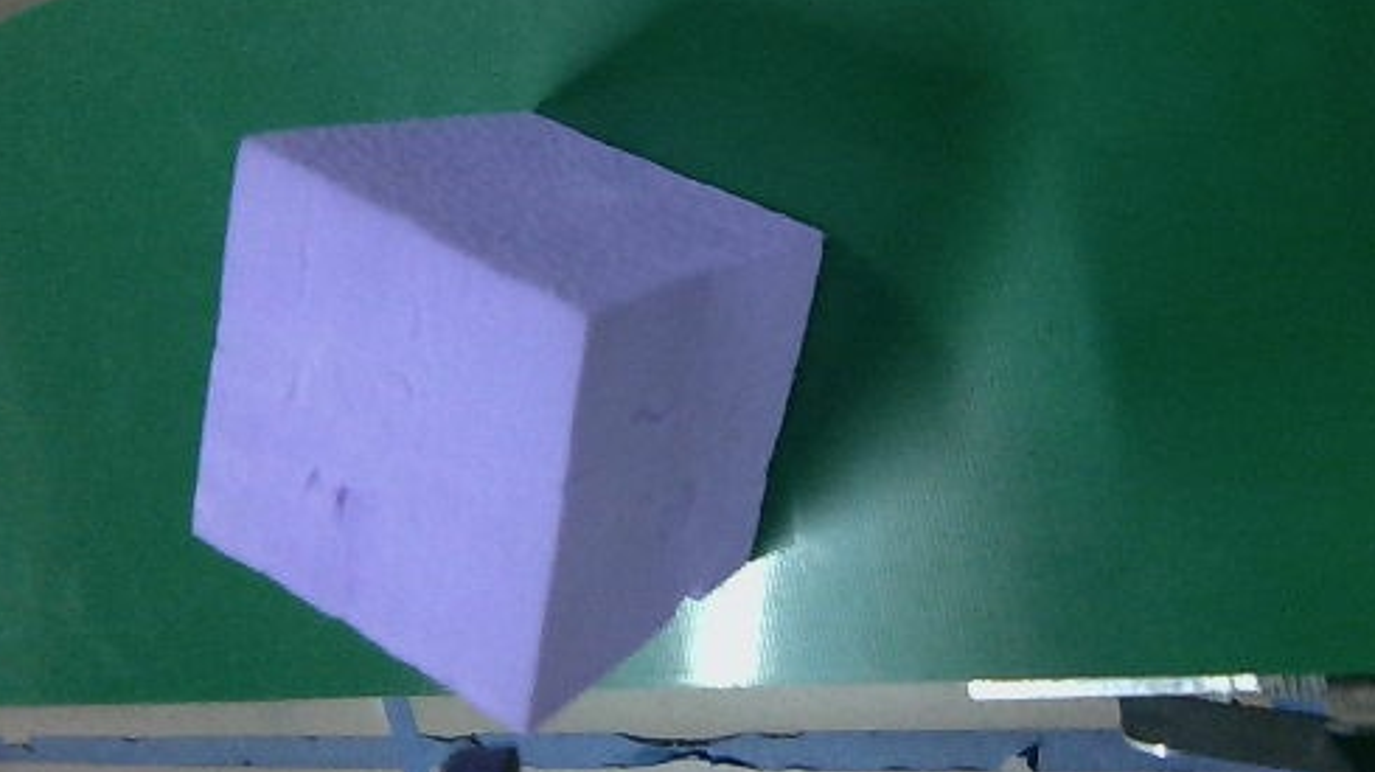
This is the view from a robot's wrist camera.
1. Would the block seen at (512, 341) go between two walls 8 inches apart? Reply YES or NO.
YES
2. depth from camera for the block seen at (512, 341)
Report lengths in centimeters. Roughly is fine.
15
